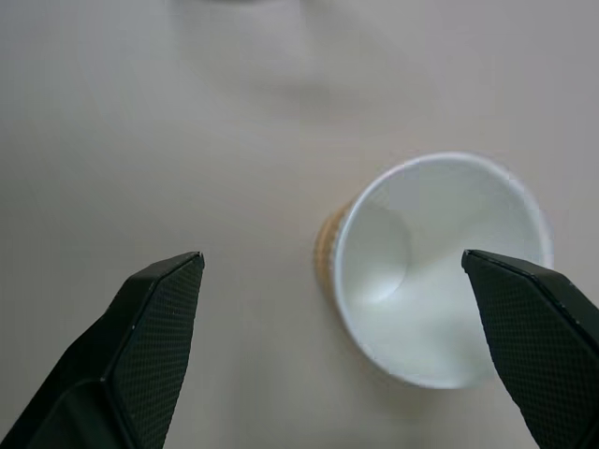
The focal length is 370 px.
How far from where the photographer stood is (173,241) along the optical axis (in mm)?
184

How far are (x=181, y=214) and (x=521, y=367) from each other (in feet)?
0.51

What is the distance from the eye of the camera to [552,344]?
6.7cm

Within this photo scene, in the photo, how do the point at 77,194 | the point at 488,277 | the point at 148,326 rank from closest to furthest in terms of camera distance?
the point at 148,326 < the point at 488,277 < the point at 77,194

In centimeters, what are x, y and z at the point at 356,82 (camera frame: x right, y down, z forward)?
(3.4, -7.8, 20.1)

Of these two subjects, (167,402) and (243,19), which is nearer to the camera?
(167,402)

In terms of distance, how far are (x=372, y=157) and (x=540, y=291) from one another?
0.460 feet

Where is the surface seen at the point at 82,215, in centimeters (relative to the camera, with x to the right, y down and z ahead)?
(-10.2, -0.5, 17.7)

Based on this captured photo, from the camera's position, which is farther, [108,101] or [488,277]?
[108,101]

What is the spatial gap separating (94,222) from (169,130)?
58 millimetres

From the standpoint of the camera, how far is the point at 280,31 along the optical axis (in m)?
0.19

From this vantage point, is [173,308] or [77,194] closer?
[173,308]

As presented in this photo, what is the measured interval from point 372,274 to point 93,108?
0.16 meters

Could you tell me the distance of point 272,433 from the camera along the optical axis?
0.604 ft

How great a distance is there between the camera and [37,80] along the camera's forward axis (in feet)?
0.57

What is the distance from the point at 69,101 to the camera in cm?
17.7

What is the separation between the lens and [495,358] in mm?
86

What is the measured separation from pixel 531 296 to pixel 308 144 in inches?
5.56

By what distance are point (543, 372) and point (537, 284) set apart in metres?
0.02

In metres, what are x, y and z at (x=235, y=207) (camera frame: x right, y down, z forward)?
(-0.030, -0.010, 0.190)

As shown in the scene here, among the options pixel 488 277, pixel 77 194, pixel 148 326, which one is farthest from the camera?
pixel 77 194

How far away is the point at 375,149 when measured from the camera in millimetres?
202

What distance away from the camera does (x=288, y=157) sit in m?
0.20
